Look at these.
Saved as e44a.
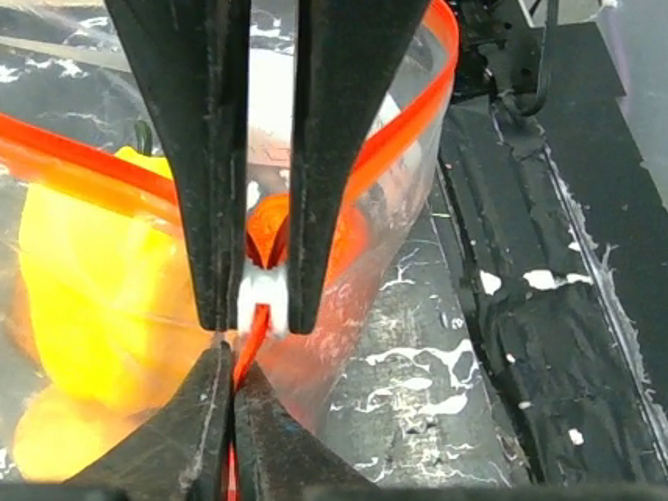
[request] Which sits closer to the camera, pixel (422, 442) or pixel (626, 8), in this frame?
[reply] pixel (422, 442)
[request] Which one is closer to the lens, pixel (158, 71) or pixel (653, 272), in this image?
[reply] pixel (158, 71)
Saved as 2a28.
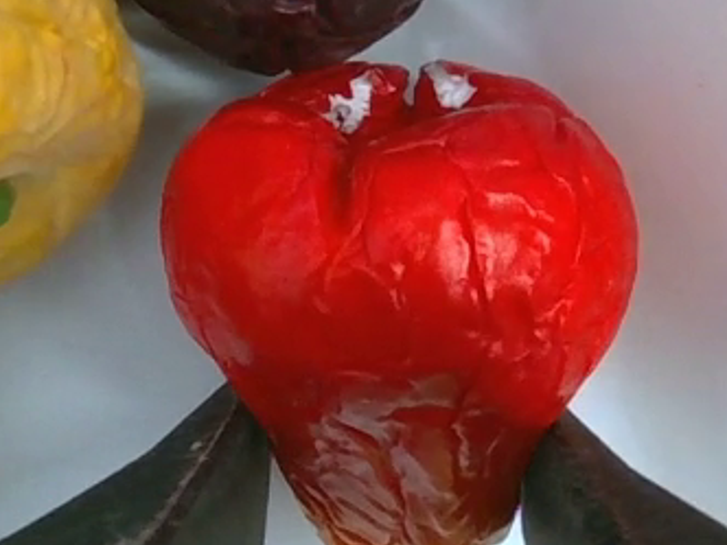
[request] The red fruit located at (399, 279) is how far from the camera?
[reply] approx. 9.7 centimetres
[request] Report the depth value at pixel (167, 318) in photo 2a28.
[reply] approx. 15.0 centimetres
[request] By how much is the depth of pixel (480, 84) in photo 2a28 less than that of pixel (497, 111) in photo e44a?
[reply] 33.9 centimetres
